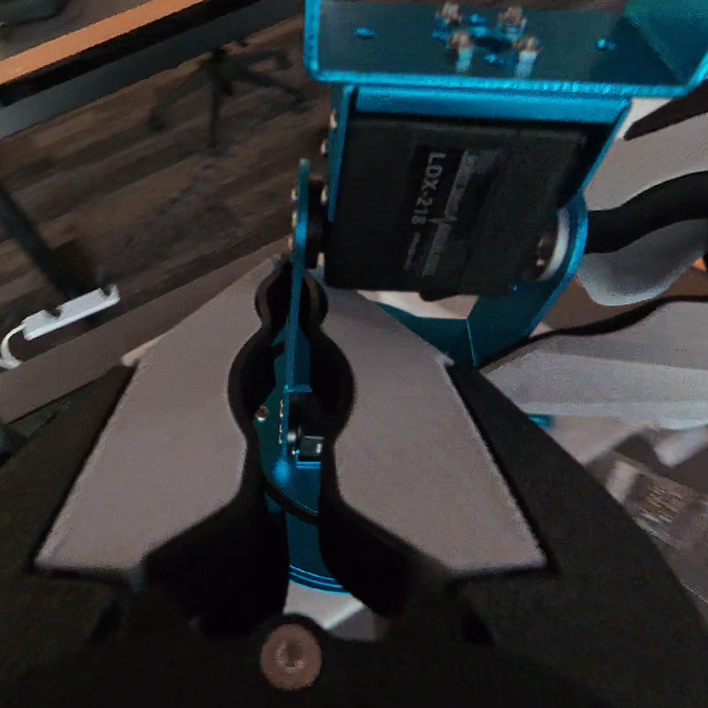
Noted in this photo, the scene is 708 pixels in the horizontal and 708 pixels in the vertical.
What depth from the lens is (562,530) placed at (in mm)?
73

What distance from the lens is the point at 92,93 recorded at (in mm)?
919

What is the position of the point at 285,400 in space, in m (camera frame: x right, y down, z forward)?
(-0.019, 0.012, 0.144)

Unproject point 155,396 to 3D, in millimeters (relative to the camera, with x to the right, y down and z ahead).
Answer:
(-33, 7, 85)

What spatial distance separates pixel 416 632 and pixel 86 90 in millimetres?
1115

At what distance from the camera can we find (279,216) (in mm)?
1696

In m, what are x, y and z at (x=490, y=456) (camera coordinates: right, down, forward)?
(0.019, 0.014, 0.081)

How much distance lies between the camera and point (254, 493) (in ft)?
0.245

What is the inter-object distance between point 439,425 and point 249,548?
0.033 m

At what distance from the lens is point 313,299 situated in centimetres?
11.8

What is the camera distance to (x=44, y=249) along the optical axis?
1.388 m

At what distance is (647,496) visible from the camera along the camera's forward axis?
362 millimetres

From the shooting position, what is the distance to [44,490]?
7.0 centimetres

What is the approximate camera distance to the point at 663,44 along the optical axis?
88 mm
